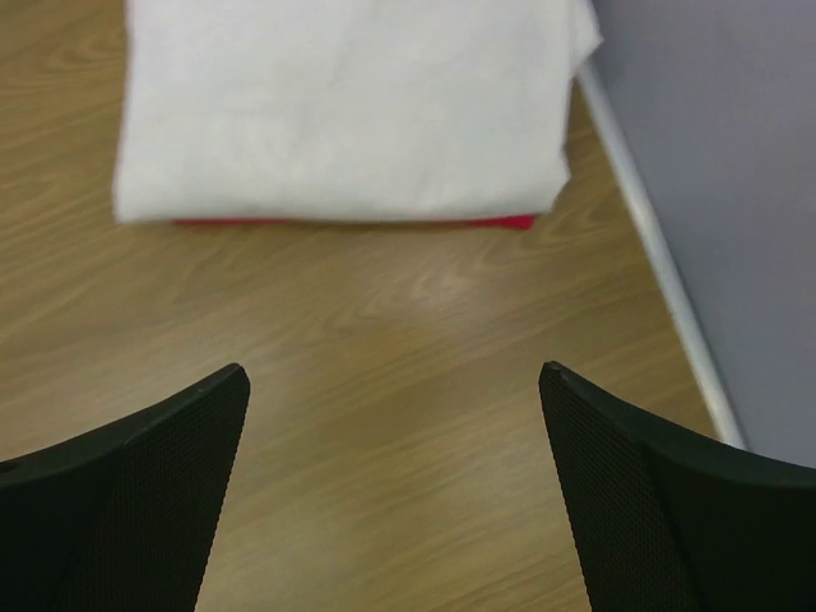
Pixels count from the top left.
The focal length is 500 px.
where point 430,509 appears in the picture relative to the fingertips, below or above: below
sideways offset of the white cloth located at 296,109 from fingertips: left by 57mm
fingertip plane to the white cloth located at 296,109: 185mm
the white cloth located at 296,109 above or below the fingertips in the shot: above
